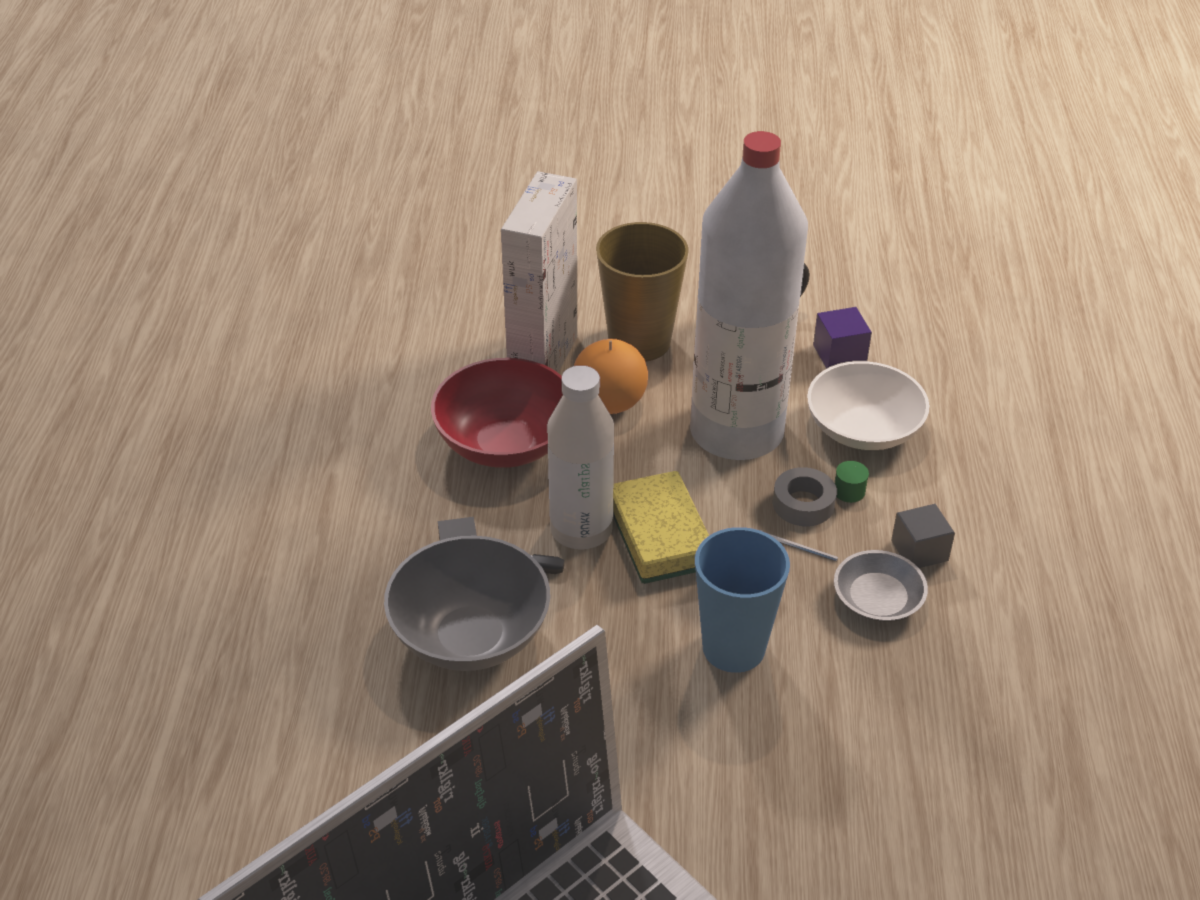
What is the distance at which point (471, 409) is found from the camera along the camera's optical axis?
1473mm

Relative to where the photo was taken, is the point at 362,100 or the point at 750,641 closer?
the point at 750,641

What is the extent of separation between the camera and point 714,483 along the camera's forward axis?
4.657 ft

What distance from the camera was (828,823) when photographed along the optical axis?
1162mm

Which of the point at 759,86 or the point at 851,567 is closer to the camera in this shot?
the point at 851,567

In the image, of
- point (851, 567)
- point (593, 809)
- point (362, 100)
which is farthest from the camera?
point (362, 100)

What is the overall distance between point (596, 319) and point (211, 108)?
1.987 ft

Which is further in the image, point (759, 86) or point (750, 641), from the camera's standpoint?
point (759, 86)

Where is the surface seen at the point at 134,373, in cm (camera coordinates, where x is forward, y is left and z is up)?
(152.5, 45.0, 7.4)

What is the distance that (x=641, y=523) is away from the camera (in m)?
1.346

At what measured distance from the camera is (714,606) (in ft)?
3.959

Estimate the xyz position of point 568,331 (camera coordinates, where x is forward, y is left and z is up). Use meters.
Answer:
(1.530, 0.031, 0.115)

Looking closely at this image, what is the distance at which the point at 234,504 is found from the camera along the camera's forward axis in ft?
4.585

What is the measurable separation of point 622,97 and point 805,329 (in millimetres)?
474

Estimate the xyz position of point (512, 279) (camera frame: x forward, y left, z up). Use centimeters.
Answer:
(141.7, 7.9, 15.3)

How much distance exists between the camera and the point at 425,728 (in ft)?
4.010

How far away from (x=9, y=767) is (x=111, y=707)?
8.6 centimetres

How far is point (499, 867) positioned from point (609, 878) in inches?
3.33

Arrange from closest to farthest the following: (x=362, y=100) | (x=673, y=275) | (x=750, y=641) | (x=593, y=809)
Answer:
(x=593, y=809)
(x=750, y=641)
(x=673, y=275)
(x=362, y=100)

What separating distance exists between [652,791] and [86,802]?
421 mm

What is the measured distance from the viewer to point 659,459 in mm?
1442

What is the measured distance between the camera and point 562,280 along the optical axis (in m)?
1.469

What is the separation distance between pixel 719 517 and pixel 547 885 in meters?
0.399
